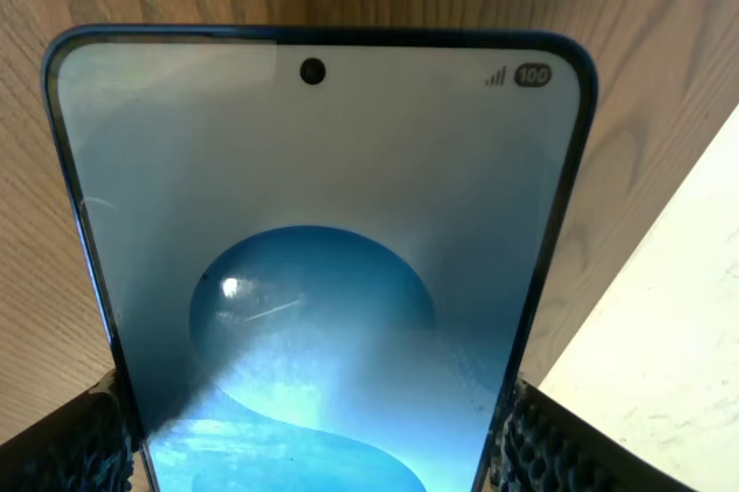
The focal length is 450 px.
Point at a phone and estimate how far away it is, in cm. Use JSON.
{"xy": [319, 171], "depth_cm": 6.8}
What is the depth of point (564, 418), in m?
0.076
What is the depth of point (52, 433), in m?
0.070
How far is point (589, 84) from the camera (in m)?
0.061
